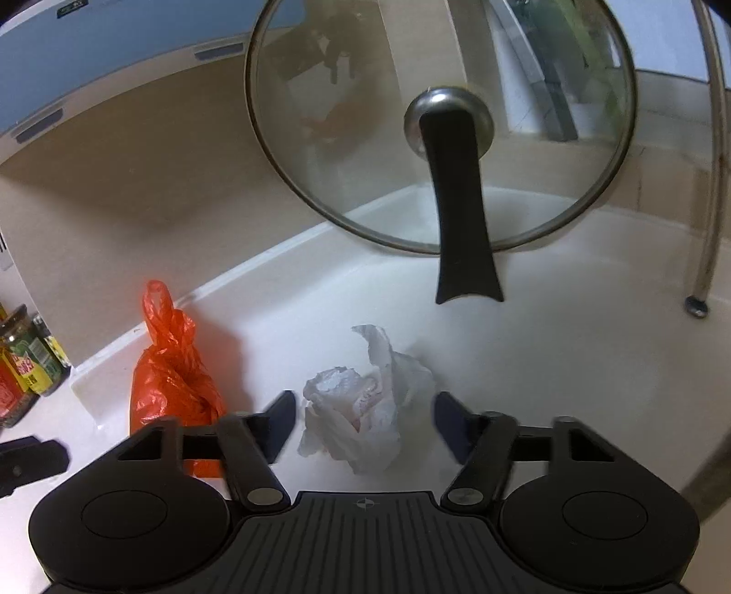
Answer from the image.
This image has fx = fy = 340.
<question>What is the true 3D distance from point (x=167, y=75) to the orange bag @ (x=169, y=379) in centimetres?</question>
<answer>25.8cm.</answer>
<question>Estimate how far from the lens the orange bag @ (x=169, y=379) is. Answer in centimetres.</question>
<answer>19.3cm.</answer>
<question>What distance is point (x=103, y=282) from the camera at in centimetres?</question>
<answer>23.9cm.</answer>
<question>Calculate the distance from point (x=568, y=324) to the black handle @ (x=461, y=215). Answer in centimetres.</question>
<answer>11.7cm.</answer>
<question>what's the gap in depth from point (x=568, y=324) to point (x=430, y=269)
Answer in centimetres.</question>
<answer>11.9cm.</answer>
<question>Quick one: depth of the black handle @ (x=461, y=215) in centimetres?</question>
<answer>23.5cm.</answer>
<question>Ranking point (x=90, y=177) and point (x=514, y=41) by distance from the camera, which comes out farther?</question>
<answer>Point (x=514, y=41).</answer>
<question>i need the depth for point (x=241, y=45)
Answer in centimetres.</question>
<answer>19.5cm.</answer>
